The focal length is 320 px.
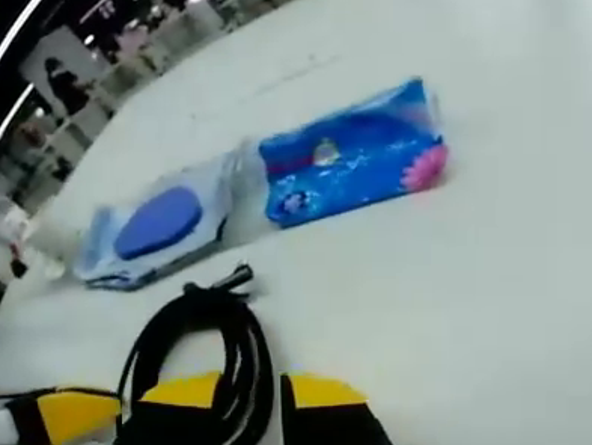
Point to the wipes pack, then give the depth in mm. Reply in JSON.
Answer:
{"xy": [158, 227], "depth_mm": 266}

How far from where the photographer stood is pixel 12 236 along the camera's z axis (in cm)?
28.1

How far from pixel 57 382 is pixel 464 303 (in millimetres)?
327

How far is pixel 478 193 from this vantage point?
162 millimetres

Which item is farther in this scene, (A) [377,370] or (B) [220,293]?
(B) [220,293]

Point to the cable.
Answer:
(202, 350)

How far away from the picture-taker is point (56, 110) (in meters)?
3.320

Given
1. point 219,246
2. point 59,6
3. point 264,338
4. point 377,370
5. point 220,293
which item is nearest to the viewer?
point 377,370

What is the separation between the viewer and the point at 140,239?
10.58 inches

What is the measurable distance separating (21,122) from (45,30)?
1.425 metres

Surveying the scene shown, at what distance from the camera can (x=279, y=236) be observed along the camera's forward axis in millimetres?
211

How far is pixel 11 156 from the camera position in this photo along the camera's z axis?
3226 mm

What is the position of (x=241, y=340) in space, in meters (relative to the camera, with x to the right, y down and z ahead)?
(-0.026, 0.060, 0.152)

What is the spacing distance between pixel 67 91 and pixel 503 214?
3503mm

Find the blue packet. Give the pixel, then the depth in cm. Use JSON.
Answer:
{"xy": [351, 168], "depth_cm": 20.4}

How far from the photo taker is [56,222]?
27.7 cm

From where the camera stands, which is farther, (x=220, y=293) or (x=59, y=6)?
(x=59, y=6)

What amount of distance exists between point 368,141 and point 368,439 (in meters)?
0.179

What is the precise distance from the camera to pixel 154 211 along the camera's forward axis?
0.287 m

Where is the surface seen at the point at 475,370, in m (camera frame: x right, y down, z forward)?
(0.079, 0.061, 0.110)
